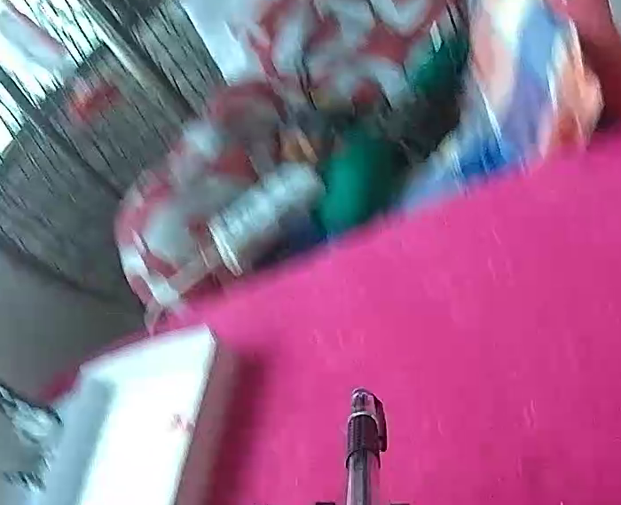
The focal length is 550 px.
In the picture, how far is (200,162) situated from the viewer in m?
0.705

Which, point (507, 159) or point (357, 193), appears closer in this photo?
point (507, 159)

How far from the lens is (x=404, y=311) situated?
0.399 metres

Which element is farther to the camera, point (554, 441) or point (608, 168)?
point (608, 168)

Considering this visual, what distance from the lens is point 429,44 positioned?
71.9 cm

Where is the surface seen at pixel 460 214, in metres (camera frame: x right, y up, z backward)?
(0.118, 0.033, -0.425)

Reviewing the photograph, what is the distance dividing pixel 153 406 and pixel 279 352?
175 millimetres

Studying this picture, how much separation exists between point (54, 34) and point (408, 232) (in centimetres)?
55.5

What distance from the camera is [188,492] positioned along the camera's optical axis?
391 mm

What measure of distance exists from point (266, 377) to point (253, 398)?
21mm

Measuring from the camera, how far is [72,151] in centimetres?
80.1

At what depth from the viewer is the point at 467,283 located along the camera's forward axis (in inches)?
14.81

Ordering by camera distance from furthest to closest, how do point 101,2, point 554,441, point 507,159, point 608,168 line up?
point 101,2 > point 507,159 > point 608,168 > point 554,441

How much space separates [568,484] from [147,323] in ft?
1.756

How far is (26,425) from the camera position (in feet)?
2.094

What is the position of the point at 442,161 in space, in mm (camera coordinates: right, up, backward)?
(133, 97, -550)

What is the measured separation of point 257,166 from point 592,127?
1.441 ft

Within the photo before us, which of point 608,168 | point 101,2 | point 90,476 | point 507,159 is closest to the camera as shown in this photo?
point 608,168

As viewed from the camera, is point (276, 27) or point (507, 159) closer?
point (507, 159)

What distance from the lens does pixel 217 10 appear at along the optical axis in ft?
2.920

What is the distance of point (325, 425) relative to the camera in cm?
37.8

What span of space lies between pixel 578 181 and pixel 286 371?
0.275 metres

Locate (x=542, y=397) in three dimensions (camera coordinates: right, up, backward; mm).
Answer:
(133, -79, -284)
